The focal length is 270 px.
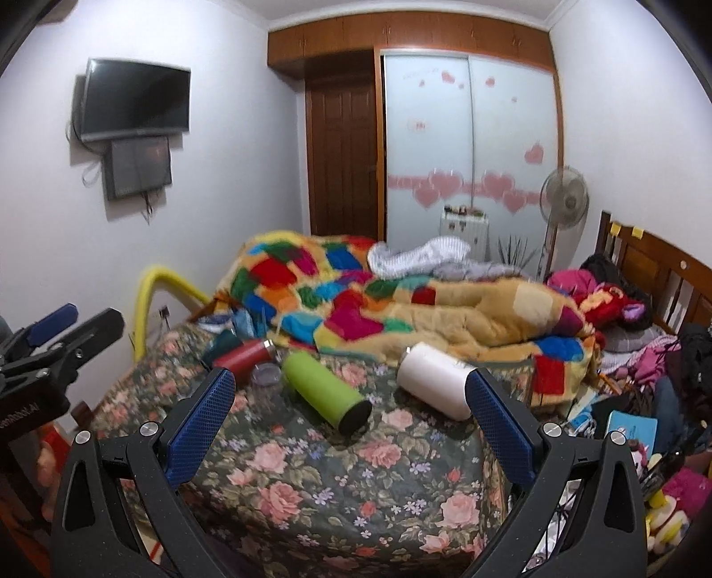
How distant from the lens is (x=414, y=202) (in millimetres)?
2125

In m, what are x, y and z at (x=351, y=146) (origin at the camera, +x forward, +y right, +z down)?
(2.610, 0.044, -1.557)

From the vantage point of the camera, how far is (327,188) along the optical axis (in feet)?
9.516

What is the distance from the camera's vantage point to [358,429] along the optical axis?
0.387 metres

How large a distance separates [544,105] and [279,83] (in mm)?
2452

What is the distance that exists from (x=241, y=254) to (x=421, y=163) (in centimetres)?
160.7

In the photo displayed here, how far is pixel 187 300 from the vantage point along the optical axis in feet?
5.053

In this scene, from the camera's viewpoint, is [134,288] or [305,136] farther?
[305,136]

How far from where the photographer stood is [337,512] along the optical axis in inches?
10.52

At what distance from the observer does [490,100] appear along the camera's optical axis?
1541 mm

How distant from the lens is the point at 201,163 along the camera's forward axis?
1.480 metres

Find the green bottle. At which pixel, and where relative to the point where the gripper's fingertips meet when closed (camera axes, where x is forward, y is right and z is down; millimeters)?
[325, 391], offset (260, -33, 108)

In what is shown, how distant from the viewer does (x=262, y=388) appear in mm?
377

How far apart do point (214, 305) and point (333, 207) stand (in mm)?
2240

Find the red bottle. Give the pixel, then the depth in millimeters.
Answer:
[243, 356], 481 millimeters

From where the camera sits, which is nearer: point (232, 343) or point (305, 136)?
point (232, 343)

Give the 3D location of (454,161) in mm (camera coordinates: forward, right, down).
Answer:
(1877, 848, -1047)

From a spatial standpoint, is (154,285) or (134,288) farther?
(154,285)

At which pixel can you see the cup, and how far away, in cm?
[266, 376], 39.1 cm

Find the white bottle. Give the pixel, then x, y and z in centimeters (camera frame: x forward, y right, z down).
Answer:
[436,378], at (38.0, 13.3, 12.5)

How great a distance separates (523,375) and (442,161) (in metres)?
1.916
